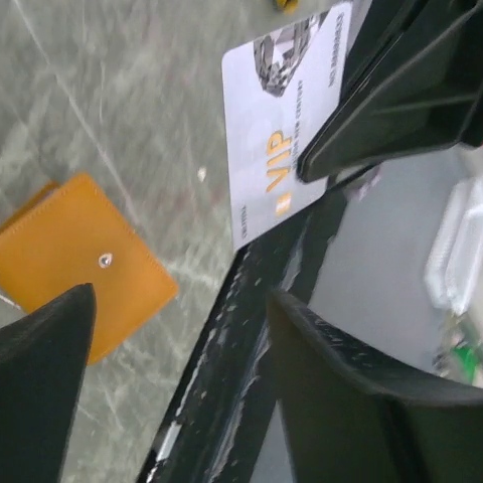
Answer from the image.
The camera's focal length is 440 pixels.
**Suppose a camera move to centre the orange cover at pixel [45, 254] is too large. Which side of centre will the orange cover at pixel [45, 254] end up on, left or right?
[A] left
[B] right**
[B]

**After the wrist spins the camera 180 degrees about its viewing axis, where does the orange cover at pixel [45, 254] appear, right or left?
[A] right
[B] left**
[A]

